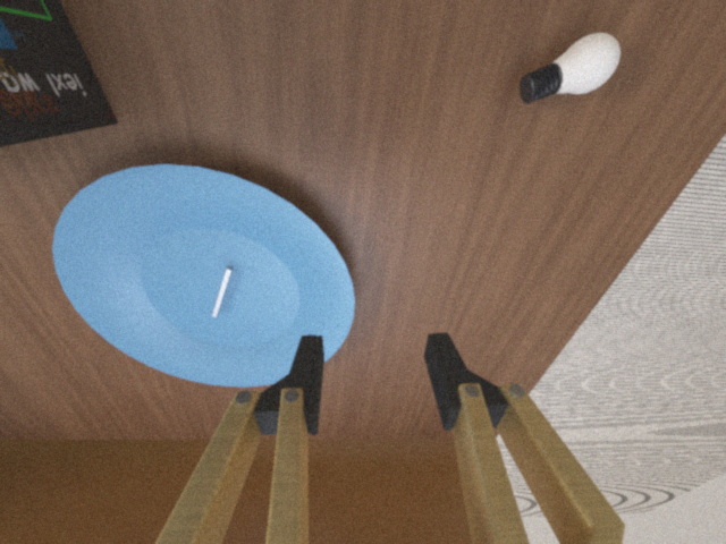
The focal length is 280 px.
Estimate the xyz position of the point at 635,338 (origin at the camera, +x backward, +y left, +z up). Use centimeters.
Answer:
(-170.9, -165.9, -40.4)

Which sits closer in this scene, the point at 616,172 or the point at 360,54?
the point at 360,54

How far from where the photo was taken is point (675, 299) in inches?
60.61

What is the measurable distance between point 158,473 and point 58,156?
39.5 centimetres

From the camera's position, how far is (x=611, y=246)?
0.704 ft

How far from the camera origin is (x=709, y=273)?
1.445 metres

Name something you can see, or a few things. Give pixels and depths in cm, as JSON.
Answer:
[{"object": "bulb", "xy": [574, 69], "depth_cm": 13.2}, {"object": "plate", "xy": [175, 263], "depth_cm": 20.0}]

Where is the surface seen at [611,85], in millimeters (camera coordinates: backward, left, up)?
(-154, -137, 102)

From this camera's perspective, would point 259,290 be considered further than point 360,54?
Yes

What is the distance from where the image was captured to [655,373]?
1.934 m

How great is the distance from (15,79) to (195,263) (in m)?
0.116

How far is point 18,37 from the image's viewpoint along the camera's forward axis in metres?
0.108

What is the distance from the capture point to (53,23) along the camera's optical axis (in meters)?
0.121

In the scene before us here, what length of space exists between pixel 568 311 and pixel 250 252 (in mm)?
274

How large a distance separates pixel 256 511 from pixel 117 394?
21.4 centimetres

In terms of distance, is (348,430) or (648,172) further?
(348,430)

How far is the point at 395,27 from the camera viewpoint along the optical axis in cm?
13.6

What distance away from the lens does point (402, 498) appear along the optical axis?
14.54 inches
